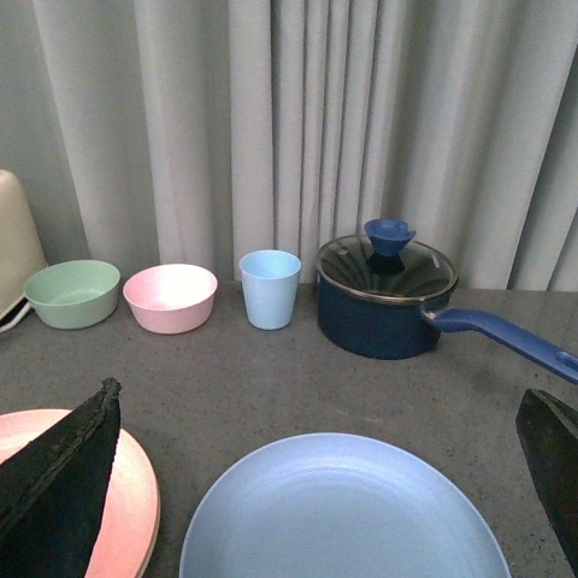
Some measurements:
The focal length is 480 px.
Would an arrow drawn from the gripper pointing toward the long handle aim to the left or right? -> right
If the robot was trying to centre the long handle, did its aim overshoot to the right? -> no
